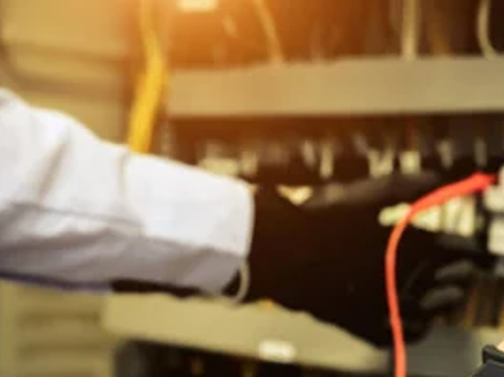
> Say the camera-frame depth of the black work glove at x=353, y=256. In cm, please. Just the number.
90.8
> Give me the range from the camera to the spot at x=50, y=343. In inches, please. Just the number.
45.6
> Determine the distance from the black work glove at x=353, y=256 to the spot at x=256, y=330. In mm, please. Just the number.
190
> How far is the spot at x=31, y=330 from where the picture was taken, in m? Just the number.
1.139
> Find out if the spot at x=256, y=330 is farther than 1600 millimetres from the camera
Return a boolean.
false
